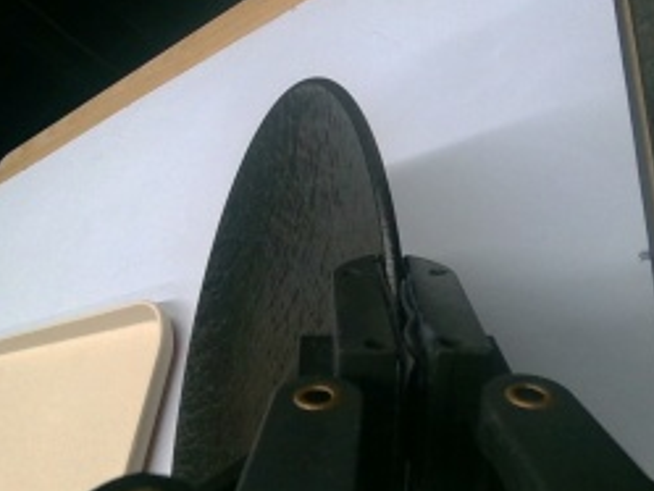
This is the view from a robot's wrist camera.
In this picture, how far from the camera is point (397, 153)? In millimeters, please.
I'd say 270mm.

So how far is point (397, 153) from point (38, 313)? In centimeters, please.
That's roughly 32.0cm.

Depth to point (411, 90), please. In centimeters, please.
About 28.5cm from the camera.

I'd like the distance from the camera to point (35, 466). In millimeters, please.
About 333mm from the camera.

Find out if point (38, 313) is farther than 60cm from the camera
nope

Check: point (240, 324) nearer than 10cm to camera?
nope

